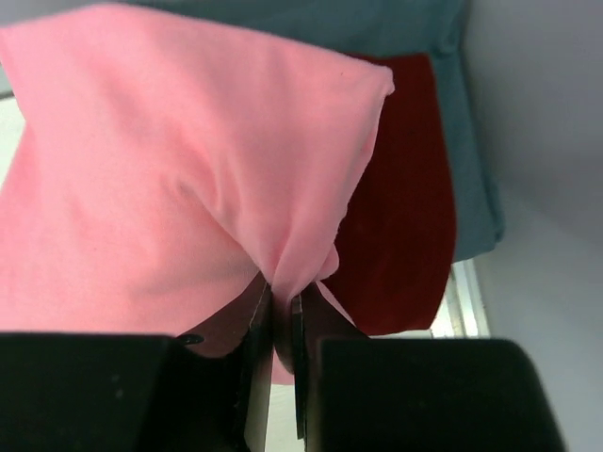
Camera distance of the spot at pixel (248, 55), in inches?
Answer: around 6.8in
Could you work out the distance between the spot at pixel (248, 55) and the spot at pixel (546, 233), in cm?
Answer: around 18.8cm
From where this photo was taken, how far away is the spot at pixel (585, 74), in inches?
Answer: around 6.3in
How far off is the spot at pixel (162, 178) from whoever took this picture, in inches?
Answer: around 7.0in
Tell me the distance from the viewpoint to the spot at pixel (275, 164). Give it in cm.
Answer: around 15.9cm
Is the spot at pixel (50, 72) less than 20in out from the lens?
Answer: yes
